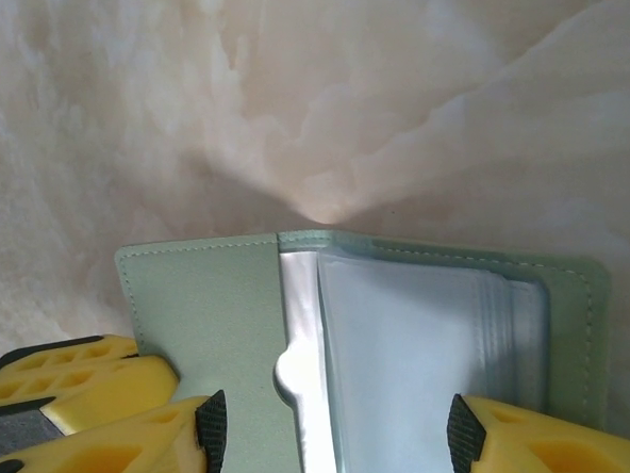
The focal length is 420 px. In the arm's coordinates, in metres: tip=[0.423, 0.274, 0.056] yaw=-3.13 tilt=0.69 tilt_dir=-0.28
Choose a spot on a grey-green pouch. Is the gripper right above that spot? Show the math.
Grey-green pouch: at (206, 297)
Going straight down, the gripper lands at: (400, 365)
Gap right in the picture ≈ -0.071 m
Gap up in the picture ≈ 0.007 m
Picture right, in the arm's axes = (cos(yaw), sin(yaw)) = (cos(-3.13), sin(-3.13)) = (-1.000, -0.012)
Picture up, in the arm's axes = (-sin(yaw), cos(yaw)) = (0.012, -1.000)
Move = gap right × picture right + gap up × picture up = -0.071 × (-1.000, -0.012) + 0.007 × (0.012, -1.000) = (0.071, -0.006) m
New position = tip + move = (0.423, 0.274) + (0.071, -0.006) = (0.494, 0.268) m
Length of the move = √(0.071² + (-0.006)²) = 0.071 m
Lined up (within 0.02 m)? 0.071 ≥ 0.02, so no
